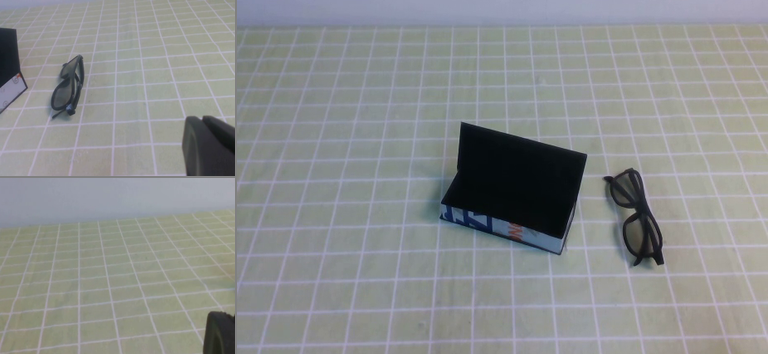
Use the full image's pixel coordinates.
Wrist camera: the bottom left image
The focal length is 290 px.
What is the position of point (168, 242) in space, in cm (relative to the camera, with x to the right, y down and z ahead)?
(11.4, -5.3, 66.6)

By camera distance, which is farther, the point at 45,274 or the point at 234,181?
the point at 234,181

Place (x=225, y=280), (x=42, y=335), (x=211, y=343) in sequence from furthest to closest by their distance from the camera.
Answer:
1. (x=225, y=280)
2. (x=42, y=335)
3. (x=211, y=343)

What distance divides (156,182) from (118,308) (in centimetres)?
43.2

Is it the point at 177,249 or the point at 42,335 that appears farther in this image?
the point at 177,249

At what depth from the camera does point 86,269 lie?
1.880 feet

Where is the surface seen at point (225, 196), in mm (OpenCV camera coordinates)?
(291, -188, 804)

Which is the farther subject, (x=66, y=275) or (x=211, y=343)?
(x=66, y=275)

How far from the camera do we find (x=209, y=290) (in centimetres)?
49.1

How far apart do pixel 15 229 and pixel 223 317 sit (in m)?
0.762

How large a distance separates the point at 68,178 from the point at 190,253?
1.176 ft

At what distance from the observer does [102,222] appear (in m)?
0.801

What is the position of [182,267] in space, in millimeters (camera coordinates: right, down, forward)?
(124, 2, 565)

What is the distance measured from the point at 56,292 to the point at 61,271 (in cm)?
7.6

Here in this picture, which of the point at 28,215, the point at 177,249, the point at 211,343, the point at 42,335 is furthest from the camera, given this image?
the point at 28,215

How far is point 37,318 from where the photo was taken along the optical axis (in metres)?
0.444

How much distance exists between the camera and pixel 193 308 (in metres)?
0.450

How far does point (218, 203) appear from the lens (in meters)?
0.812

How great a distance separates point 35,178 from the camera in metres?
0.734

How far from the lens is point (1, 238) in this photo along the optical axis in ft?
2.434

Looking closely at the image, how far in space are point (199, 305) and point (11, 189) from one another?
0.546 m

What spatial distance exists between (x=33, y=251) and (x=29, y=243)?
2.06 inches

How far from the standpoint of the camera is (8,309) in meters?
0.468
